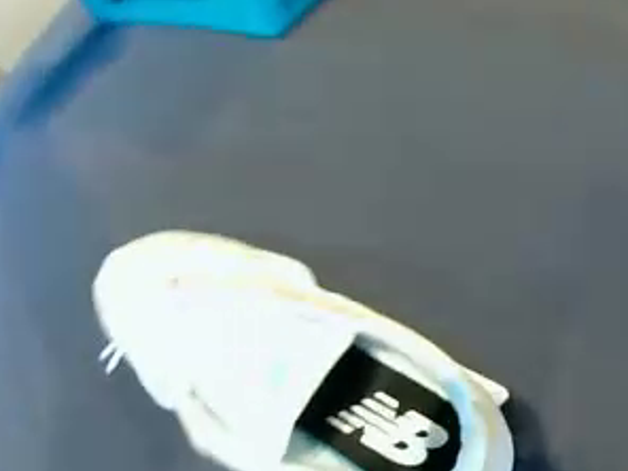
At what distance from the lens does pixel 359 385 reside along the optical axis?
230mm

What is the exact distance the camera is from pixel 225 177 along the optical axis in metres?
0.36

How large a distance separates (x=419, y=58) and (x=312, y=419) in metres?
0.29

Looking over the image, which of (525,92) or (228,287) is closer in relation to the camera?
(228,287)

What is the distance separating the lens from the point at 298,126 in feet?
1.17

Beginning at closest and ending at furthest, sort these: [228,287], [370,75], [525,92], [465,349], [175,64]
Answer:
[228,287], [465,349], [525,92], [370,75], [175,64]

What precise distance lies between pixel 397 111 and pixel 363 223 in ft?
0.32

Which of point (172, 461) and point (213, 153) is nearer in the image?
point (172, 461)

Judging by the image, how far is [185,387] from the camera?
0.20m

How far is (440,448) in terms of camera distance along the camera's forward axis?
0.20 meters

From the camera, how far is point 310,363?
17.8 centimetres

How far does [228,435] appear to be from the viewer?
0.19m

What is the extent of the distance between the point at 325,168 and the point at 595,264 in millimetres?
203

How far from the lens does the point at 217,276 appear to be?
225mm

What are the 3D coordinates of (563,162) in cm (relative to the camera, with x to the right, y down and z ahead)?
(17.2, -6.1, 28.6)

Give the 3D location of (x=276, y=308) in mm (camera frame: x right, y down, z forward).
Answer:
(-17, 31, 194)

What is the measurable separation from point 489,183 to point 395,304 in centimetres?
10.7

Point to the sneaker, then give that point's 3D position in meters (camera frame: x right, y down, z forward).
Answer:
[283,387], at (-0.015, 0.060, 0.177)

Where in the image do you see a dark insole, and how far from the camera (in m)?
(389, 431), 0.214 m
